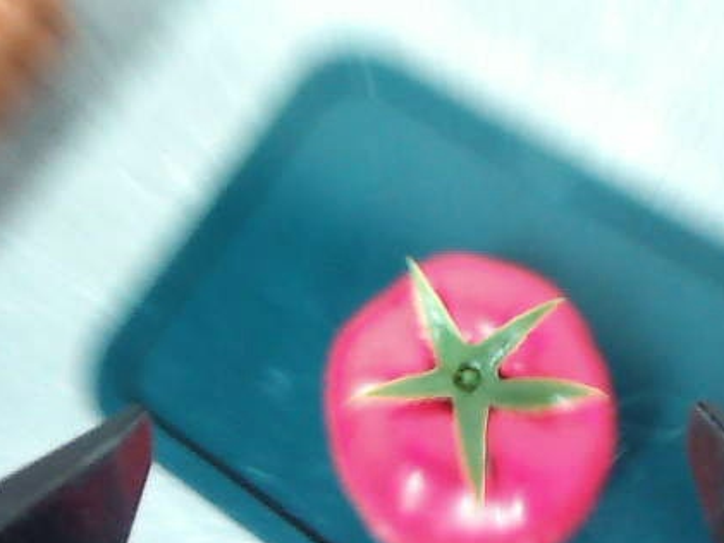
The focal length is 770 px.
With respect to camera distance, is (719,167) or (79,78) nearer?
(719,167)

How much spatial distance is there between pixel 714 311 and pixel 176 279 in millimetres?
184

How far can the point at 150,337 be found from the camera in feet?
0.910

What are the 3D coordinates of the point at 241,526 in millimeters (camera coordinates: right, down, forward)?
(-38, 82, 258)

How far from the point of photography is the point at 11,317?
293 mm

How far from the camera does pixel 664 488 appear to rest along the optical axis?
23.5cm

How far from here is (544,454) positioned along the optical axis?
184 millimetres

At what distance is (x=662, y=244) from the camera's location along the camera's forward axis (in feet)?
0.834

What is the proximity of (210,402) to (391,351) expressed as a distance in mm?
96

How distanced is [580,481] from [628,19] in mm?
180

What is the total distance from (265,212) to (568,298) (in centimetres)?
11.2

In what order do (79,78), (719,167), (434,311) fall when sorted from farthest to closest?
(79,78) → (719,167) → (434,311)

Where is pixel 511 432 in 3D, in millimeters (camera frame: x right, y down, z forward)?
(36, 38, 184)

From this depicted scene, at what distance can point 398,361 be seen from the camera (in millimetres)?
192

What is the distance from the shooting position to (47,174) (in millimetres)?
306

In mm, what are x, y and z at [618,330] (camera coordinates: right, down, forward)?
(84, 20, 250)

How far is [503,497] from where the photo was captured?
18.2 cm

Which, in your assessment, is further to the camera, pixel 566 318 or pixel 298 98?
pixel 298 98

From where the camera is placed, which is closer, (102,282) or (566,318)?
(566,318)

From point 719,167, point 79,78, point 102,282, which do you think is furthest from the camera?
point 79,78

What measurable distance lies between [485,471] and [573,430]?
2.4cm

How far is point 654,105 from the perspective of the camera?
0.888 feet

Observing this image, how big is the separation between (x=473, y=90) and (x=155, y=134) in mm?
123
